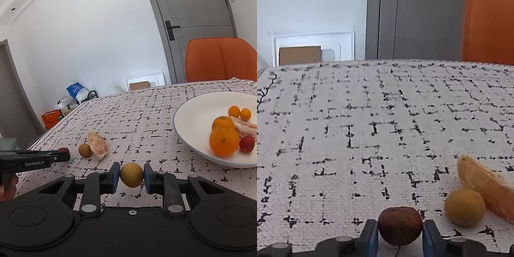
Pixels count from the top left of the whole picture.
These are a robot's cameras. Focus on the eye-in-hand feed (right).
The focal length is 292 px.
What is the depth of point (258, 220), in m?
0.175
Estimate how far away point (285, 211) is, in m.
0.183
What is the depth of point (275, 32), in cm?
141.7
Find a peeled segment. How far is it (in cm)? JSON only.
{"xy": [497, 196], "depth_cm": 18.4}
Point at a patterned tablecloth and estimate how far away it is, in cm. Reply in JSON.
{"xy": [327, 151], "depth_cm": 24.1}
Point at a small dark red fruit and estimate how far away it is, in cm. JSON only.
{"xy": [400, 224], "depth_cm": 14.9}
